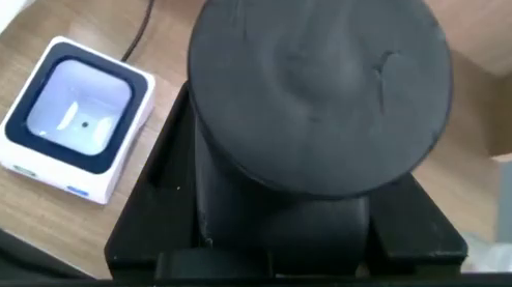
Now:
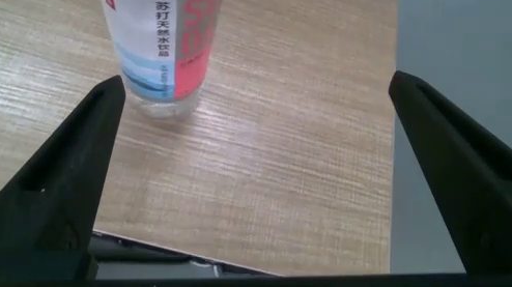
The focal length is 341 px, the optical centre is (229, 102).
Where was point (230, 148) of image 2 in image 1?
out of view
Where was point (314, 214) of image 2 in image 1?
out of view
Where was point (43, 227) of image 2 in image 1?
on the gripper
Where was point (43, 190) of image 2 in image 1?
on the gripper
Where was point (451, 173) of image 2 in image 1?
on the gripper
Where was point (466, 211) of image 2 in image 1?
on the gripper
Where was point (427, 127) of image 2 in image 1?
on the gripper
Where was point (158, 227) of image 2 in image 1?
out of view
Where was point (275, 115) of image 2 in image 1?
out of view
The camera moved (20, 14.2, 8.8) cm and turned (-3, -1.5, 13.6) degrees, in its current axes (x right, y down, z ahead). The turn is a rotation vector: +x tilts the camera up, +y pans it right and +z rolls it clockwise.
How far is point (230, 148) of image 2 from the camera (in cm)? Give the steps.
Same point in image 1: out of view, so can't triangulate
Depth by eye ~ 26.7 cm
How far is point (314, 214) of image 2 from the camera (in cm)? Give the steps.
Same point in image 1: out of view, so can't triangulate
Depth by eye ~ 26.7 cm
